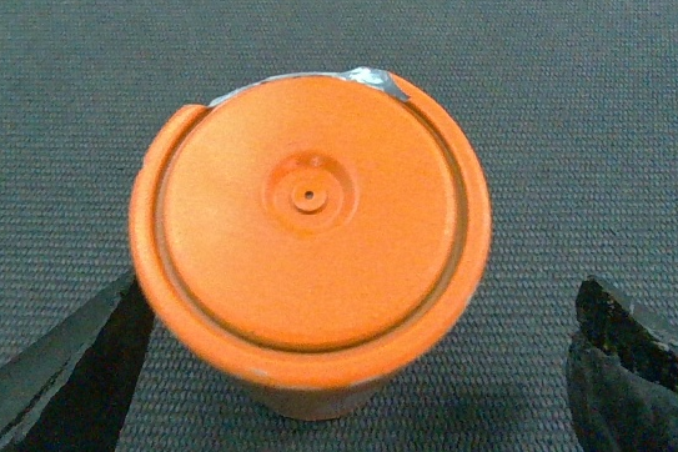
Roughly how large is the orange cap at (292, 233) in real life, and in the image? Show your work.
Actual size ≈ 5.0 cm
Edge pixels: (130, 233), (490, 233)
Size in the image = 490 − 130 = 360 px
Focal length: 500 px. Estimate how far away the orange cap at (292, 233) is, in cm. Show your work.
Depth = focal length × actual size / size in the image = 500 × 5.0 / 360 = 6.9 cm
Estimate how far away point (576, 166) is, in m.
0.157
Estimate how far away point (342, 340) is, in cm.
6.2
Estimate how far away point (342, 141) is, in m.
0.072
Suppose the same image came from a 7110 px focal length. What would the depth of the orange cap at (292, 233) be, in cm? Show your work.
Depth = focal length × actual size / size in the image = 7110 × 5.0 / 360 = 98.8 cm
